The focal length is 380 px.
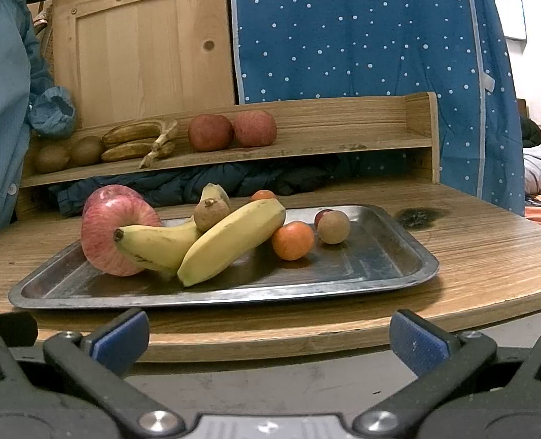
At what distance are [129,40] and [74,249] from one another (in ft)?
1.485

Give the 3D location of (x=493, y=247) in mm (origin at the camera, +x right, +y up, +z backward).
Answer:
(178, -22, -262)

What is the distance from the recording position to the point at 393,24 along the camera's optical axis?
1.847ft

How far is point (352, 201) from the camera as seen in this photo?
18.11 inches

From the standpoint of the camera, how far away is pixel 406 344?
10.9 cm

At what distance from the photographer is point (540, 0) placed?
2199 millimetres

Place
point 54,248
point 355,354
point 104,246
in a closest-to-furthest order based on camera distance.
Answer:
1. point 355,354
2. point 104,246
3. point 54,248

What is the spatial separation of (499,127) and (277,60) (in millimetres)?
404

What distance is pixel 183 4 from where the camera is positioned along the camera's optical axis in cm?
56.8

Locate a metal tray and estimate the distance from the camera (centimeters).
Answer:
(392, 260), 26.4 centimeters

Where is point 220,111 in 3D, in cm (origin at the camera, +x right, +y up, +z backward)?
(-8.2, 17.9, -60.3)

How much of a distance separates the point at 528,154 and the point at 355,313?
2.043m

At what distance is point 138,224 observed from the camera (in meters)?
0.270

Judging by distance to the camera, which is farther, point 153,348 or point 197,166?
point 197,166

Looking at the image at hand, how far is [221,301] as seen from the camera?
204 mm

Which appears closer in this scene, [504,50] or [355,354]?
[355,354]

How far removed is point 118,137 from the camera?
580mm

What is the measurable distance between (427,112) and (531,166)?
1572 millimetres
